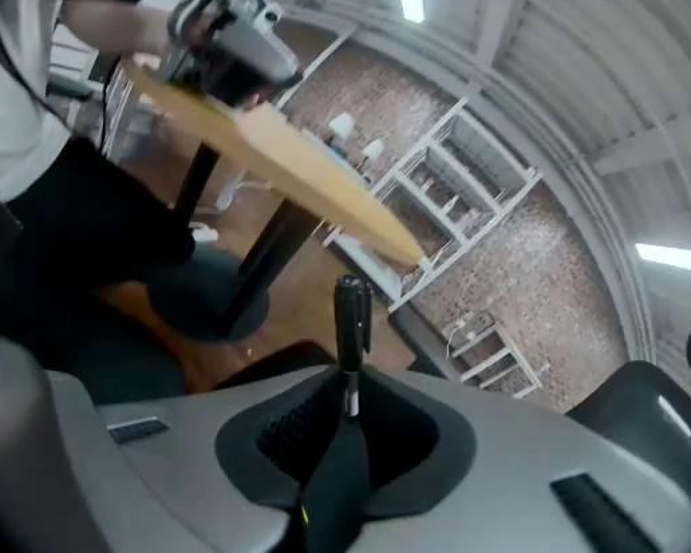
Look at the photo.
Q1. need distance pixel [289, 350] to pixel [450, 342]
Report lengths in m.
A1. 2.50 m.

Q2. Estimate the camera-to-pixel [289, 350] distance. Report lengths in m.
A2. 0.39 m.

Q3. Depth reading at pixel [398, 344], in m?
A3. 1.55 m.

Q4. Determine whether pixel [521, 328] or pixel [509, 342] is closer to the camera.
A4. Pixel [509, 342].

